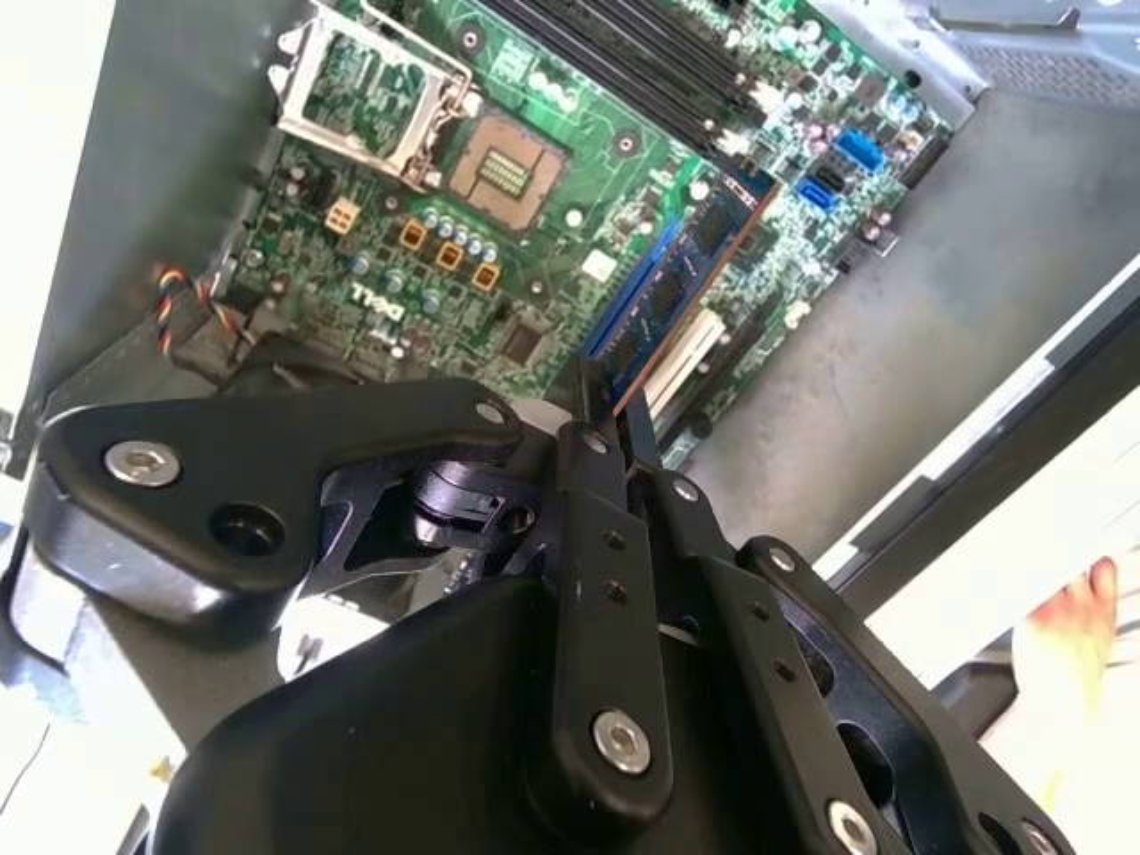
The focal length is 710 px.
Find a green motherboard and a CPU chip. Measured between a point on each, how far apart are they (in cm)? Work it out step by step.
Green motherboard: at (476, 268), depth ~ 32.9 cm
CPU chip: at (508, 170), depth ~ 30.5 cm
Offset across the image ~ 4.1 cm
Depth offset = 32.9 - 30.5 = 2.4 cm
Straight-line distance = sqrt(offset across the image**2 + depth offset**2) = sqrt(4.1**2 + 2.4**2) = 4.8 cm
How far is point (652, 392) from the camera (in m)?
0.349
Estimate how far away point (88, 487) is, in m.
0.065
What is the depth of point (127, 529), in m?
0.064
